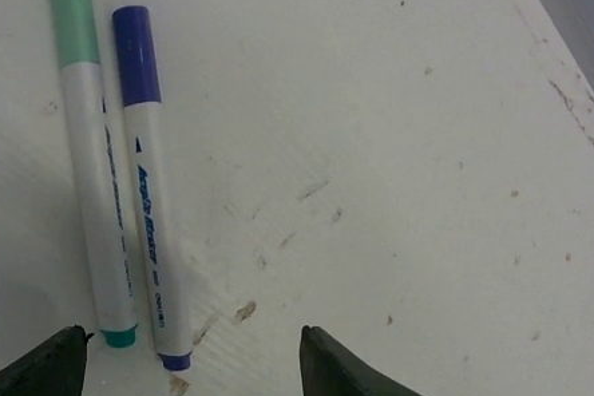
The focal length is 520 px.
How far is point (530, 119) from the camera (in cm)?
24.9
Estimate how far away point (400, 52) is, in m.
0.216
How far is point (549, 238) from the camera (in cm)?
26.3
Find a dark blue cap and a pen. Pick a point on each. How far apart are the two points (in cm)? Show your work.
Dark blue cap: at (133, 31), depth ≈ 16.6 cm
Pen: at (94, 167), depth ≈ 16.6 cm
Offset across the image ≈ 4.5 cm
Depth offset = 16.6 - 16.6 = 0.0 cm
Straight-line distance = sqrt(offset across the image^2 + depth offset^2) = sqrt(4.5^2 + 0.0^2) = 4.5 cm
